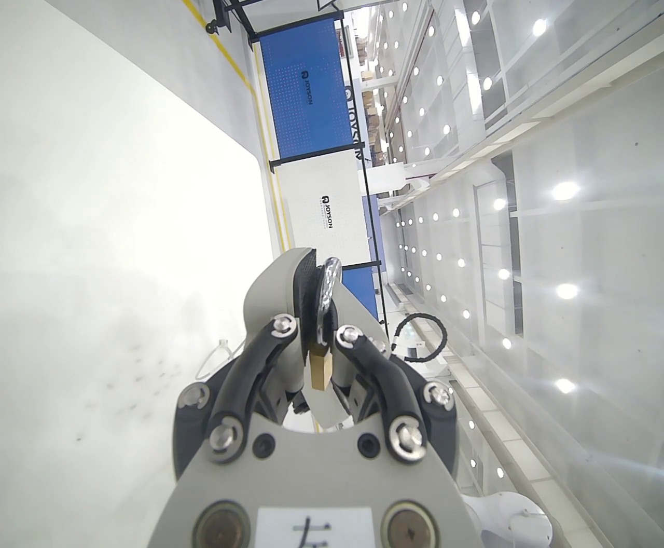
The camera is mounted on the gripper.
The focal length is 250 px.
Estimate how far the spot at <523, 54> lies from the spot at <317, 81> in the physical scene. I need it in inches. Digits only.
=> 129.2
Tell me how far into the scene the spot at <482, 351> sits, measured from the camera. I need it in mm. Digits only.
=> 5297
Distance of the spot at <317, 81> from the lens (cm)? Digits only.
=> 243.3
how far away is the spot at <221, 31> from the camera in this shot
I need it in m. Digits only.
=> 1.741
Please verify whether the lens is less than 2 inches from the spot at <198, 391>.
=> No
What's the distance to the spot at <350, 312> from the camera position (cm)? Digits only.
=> 11.3
